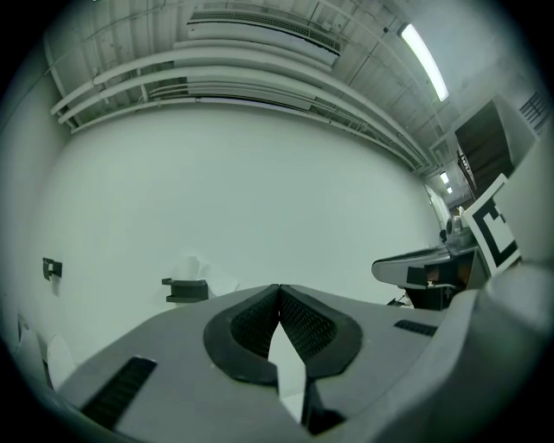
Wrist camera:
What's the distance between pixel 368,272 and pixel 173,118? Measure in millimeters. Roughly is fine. 1974 millimetres
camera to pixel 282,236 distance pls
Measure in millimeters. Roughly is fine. 696 millimetres
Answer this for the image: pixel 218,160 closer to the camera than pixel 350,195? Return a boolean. True
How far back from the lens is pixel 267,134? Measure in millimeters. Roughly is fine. 954 millimetres
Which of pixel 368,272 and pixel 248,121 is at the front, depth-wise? Pixel 368,272
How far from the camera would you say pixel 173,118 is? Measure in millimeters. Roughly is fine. 762 millimetres
